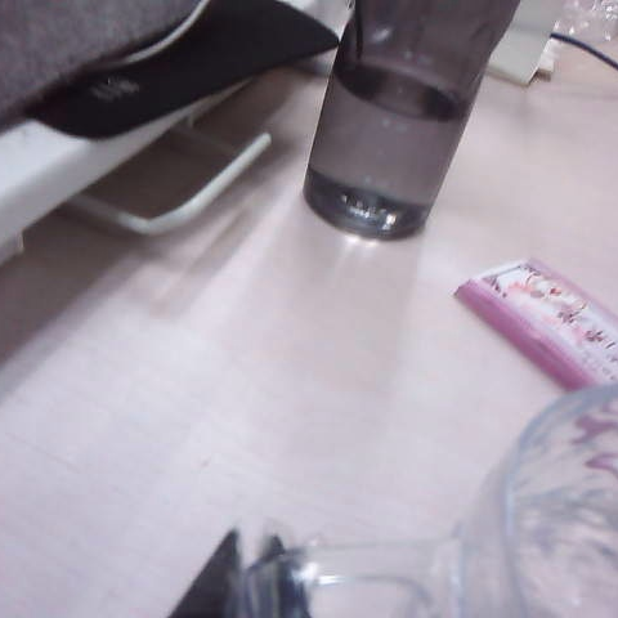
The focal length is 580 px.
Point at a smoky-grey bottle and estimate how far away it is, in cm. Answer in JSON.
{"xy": [397, 116], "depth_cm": 26.3}
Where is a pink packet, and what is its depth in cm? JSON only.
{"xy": [564, 323], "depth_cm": 26.6}
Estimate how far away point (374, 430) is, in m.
0.21
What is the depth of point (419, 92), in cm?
25.6
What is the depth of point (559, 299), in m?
0.28
